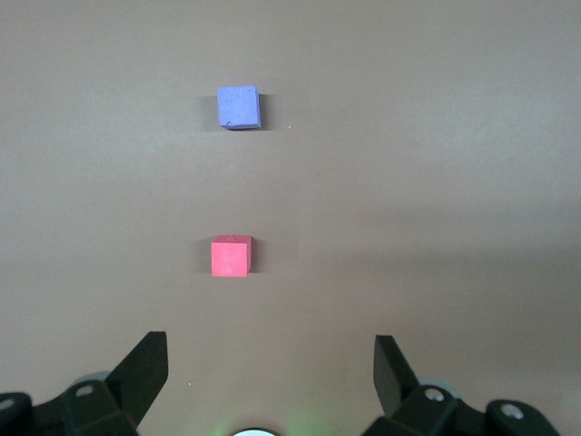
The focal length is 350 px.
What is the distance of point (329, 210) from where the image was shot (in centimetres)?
63.9

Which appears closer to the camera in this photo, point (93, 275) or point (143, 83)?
point (143, 83)

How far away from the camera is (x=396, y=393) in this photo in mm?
118

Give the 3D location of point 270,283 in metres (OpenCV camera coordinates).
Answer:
(-0.042, 0.116, 0.659)

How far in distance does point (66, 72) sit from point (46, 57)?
39mm

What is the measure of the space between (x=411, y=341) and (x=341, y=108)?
0.457 meters

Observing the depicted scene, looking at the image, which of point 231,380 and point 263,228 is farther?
point 231,380

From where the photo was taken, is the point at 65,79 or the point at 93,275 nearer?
the point at 65,79

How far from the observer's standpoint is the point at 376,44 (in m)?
0.594

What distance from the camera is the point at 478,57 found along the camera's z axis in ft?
1.961

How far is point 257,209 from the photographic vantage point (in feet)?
2.092

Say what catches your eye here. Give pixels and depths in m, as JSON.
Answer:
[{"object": "pinkish-red cube", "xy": [231, 256], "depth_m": 0.593}, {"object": "purple-blue cube", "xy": [240, 109], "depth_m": 0.552}]

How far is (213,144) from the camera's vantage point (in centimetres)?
61.9

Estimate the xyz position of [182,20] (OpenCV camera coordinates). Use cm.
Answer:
(-18.5, -33.8, 58.6)

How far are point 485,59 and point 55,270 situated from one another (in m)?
0.859

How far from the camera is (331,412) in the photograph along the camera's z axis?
702 millimetres

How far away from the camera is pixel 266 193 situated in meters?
0.633

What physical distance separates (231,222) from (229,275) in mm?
99
